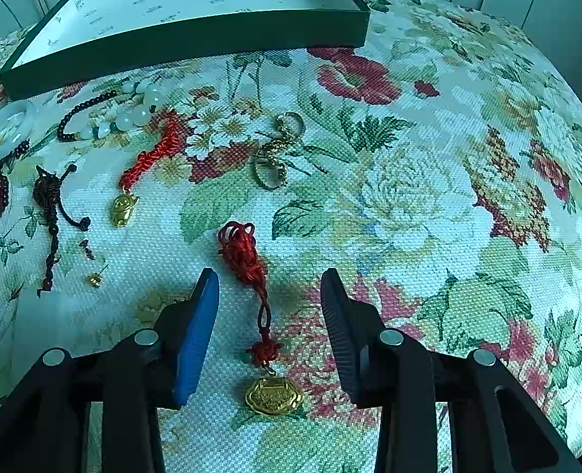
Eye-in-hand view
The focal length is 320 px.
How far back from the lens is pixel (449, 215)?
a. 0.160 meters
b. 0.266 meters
a.
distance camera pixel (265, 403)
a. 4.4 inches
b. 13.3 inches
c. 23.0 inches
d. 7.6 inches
a.
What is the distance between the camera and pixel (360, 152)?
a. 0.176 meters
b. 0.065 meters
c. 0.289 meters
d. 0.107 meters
a.
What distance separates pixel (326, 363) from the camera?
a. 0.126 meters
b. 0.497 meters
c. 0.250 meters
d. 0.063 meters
a.
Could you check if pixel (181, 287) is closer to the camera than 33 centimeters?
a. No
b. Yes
b.
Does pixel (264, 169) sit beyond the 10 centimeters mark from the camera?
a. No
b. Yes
b.
